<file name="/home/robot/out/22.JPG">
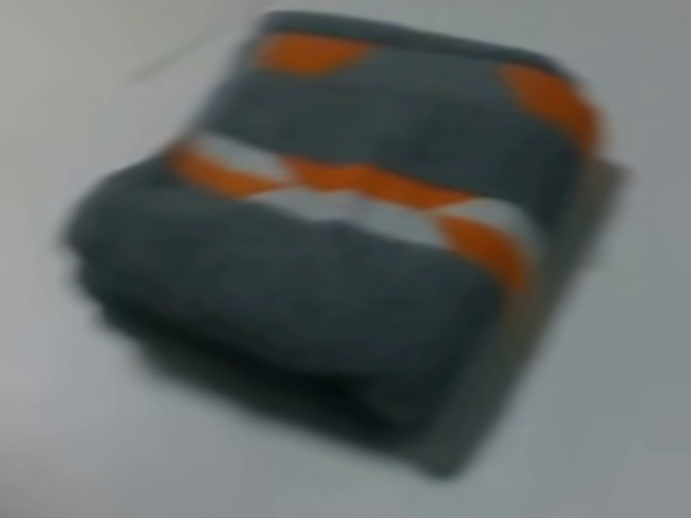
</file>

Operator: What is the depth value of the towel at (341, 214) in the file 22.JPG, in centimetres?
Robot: 41.0
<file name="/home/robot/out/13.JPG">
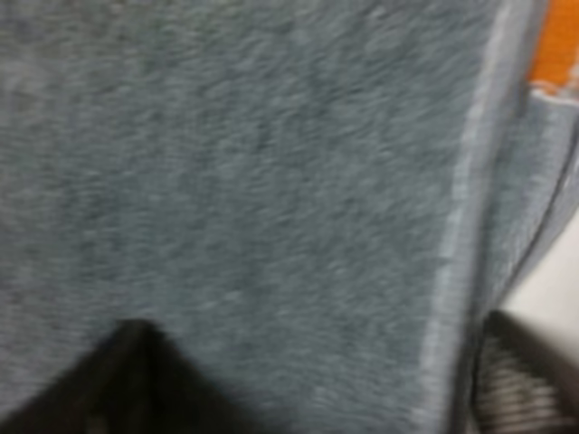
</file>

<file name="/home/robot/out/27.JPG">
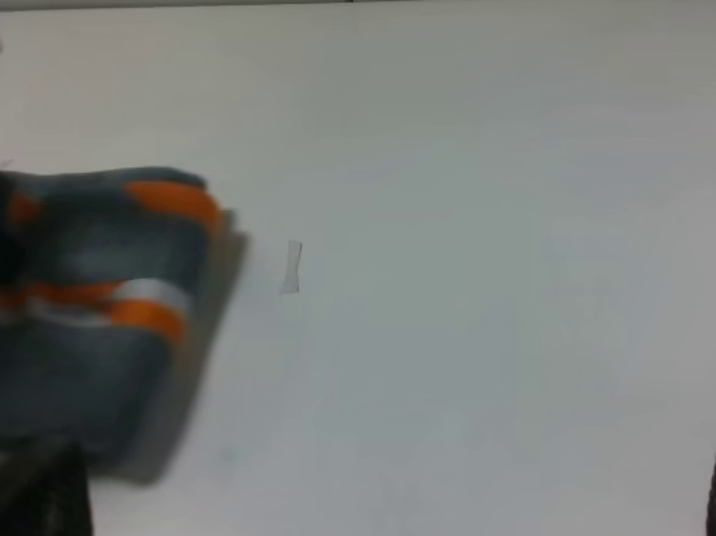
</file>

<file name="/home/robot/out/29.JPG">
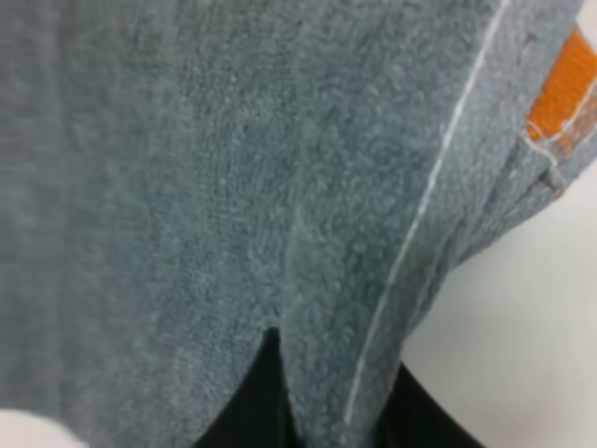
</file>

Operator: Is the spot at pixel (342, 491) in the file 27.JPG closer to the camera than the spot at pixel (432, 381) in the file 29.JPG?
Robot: Nope.
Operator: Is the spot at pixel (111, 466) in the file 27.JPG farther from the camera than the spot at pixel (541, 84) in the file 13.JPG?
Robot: Yep.
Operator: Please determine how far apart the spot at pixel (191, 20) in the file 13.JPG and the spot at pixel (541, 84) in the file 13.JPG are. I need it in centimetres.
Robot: 6.7
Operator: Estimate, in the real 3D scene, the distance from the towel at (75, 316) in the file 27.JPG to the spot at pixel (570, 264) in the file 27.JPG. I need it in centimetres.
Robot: 27.2
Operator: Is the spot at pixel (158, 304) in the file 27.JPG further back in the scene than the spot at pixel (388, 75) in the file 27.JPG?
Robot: Nope.
